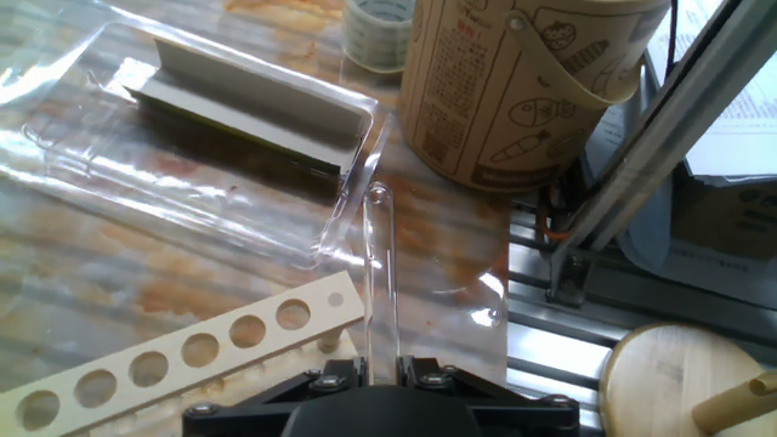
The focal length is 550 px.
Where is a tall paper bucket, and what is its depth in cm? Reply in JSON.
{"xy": [522, 84], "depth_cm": 41.9}
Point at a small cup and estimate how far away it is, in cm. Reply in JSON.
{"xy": [378, 29], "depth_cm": 56.9}
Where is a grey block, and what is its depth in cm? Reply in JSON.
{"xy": [249, 108], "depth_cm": 54.0}
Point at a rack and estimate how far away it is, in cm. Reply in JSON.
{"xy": [182, 357], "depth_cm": 32.5}
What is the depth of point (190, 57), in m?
0.53
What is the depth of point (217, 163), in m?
0.51
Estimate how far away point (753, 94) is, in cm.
44.8
